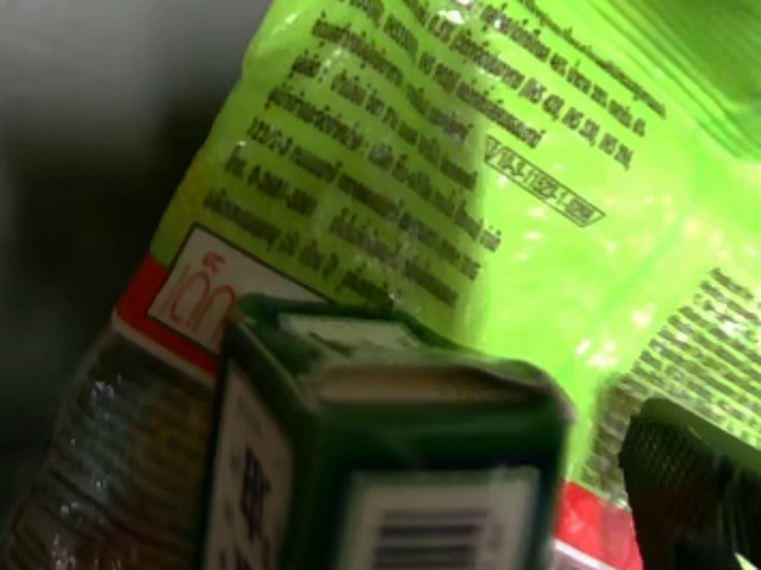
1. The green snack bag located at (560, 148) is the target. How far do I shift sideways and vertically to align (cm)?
right: 4.1 cm, up: 3.4 cm
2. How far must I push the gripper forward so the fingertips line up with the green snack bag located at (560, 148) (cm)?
around 2.1 cm
